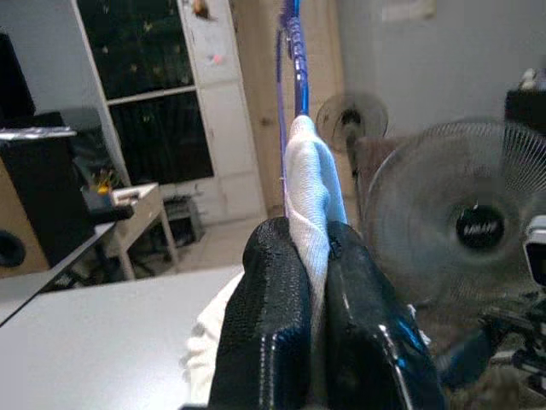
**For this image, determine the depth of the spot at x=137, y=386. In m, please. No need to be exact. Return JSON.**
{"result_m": 0.50}

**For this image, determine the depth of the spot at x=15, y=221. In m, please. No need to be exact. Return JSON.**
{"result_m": 0.91}

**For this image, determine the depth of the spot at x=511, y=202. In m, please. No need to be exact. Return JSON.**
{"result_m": 0.73}

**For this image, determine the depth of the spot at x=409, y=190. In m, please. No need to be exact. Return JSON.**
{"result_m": 0.77}

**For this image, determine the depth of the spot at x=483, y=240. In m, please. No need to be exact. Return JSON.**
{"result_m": 0.74}

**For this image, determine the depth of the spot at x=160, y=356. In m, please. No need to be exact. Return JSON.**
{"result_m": 0.56}

